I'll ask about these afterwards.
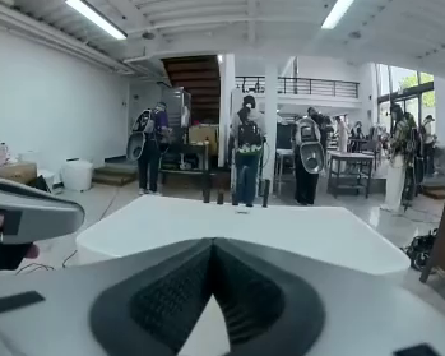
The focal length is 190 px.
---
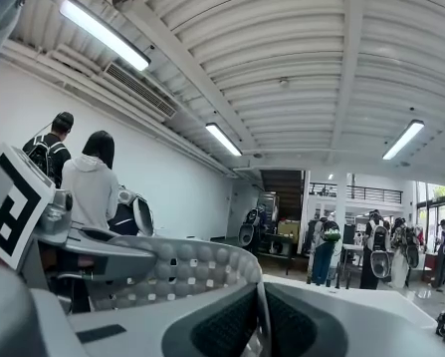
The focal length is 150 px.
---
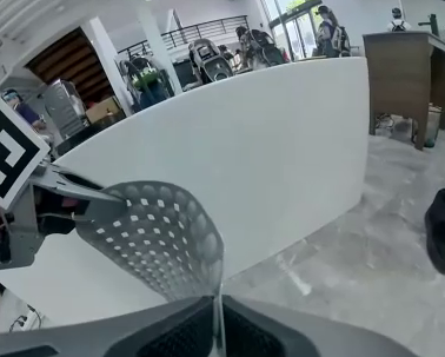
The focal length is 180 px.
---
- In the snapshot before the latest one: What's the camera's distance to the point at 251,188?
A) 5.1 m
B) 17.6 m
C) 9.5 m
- A)
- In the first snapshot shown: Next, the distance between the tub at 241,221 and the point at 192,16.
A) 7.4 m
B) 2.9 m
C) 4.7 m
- B)
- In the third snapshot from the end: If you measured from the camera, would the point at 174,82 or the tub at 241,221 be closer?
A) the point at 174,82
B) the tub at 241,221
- B)
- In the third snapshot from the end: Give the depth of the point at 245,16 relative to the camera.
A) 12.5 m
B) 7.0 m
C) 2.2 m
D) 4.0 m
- C)
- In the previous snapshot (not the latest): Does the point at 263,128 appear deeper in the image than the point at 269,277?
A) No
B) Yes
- B)
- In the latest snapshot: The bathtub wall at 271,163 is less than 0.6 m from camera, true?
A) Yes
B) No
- A)
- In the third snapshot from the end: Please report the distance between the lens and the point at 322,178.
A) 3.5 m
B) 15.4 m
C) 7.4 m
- A)
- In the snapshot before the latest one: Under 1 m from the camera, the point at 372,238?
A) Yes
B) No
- B)
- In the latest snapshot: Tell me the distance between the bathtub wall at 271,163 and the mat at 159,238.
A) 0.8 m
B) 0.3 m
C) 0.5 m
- B)
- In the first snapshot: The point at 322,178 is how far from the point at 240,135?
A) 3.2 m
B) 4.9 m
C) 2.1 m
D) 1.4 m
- C)
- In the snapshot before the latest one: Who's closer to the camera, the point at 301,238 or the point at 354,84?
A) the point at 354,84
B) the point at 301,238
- A)
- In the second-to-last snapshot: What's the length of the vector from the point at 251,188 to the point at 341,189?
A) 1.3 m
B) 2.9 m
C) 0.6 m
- B)
